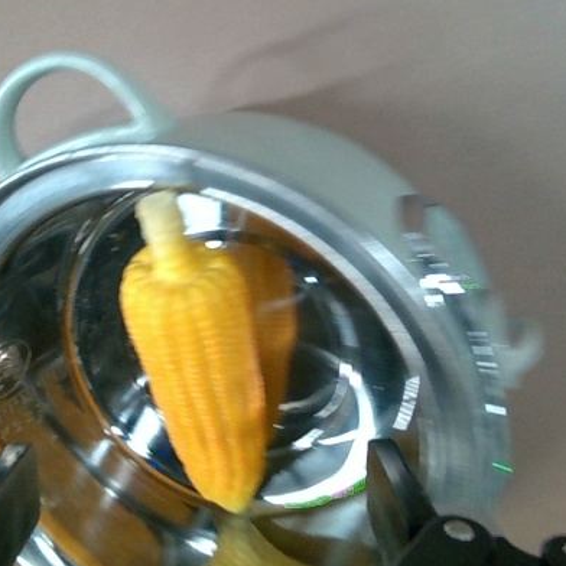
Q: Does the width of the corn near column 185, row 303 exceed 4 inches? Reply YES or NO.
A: NO
